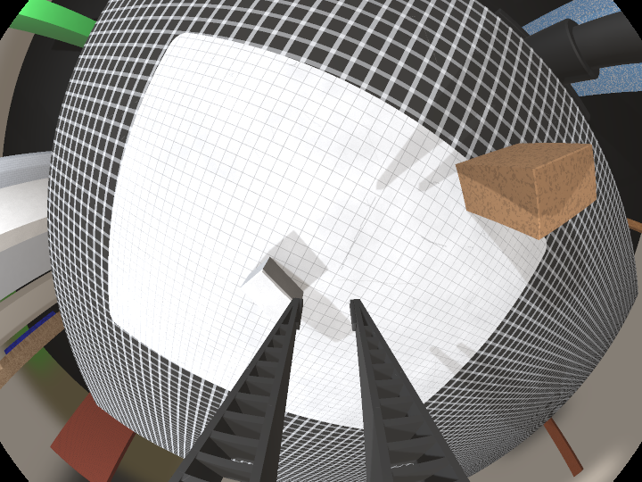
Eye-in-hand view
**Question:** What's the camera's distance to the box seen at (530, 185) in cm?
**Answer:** Approx. 8.7 centimeters.

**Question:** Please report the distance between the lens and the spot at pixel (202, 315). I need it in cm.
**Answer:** Approx. 20.6 centimeters.

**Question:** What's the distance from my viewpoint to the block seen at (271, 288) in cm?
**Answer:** Approx. 16.5 centimeters.

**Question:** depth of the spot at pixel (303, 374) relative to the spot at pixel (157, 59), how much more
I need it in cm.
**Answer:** Approx. 9.6 centimeters.

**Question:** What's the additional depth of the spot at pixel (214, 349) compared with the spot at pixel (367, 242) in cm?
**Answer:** Approx. 3.8 centimeters.

